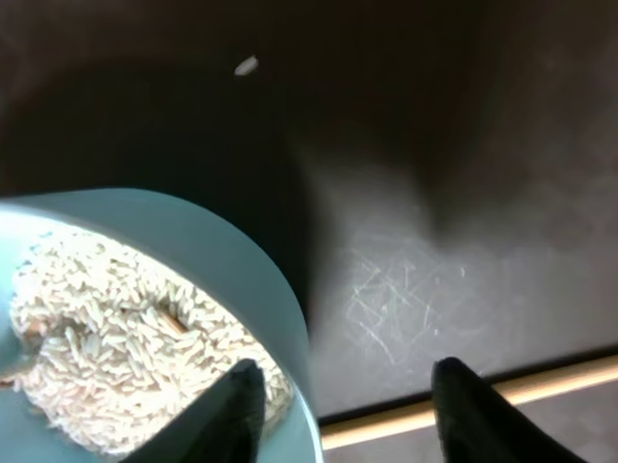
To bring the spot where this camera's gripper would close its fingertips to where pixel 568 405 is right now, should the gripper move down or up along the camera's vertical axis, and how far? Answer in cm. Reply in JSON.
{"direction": "down", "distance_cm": 2.5}

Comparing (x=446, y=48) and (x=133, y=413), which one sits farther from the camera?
(x=133, y=413)

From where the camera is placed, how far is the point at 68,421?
14.8 centimetres

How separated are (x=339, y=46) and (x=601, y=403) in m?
0.140

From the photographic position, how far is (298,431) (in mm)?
126

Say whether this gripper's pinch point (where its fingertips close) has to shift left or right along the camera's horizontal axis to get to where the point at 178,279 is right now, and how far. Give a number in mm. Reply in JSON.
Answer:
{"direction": "left", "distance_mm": 45}

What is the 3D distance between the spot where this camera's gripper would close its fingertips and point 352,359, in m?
0.046

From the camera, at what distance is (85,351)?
140 millimetres

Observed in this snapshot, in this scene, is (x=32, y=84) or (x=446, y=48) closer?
(x=446, y=48)

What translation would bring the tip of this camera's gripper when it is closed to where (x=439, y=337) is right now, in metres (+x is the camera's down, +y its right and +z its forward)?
(0.000, 0.035, 0.036)

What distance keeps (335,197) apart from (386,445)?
0.098 m

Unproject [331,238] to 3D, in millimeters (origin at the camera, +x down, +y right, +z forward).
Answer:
(2, 7, 123)

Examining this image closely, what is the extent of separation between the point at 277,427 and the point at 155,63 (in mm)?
115

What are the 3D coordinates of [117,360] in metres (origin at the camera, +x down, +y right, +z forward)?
(0.042, -0.061, 0.139)

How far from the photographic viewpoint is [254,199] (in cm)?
12.2

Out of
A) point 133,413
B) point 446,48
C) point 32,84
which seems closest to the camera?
point 446,48

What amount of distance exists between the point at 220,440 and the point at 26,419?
0.106m

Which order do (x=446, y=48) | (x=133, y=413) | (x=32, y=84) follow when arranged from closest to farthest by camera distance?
1. (x=446, y=48)
2. (x=32, y=84)
3. (x=133, y=413)

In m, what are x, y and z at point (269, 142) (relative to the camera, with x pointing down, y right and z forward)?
(-0.024, -0.010, 0.115)

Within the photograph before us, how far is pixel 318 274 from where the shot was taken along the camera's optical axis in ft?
0.423

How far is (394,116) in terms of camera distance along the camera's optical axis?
0.351ft

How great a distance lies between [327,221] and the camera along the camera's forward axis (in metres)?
0.122

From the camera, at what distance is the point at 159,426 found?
146 mm

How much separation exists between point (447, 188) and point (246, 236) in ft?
0.196

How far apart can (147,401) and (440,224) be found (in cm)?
11.2

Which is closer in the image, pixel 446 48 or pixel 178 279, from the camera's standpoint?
pixel 446 48

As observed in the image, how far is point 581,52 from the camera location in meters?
0.094
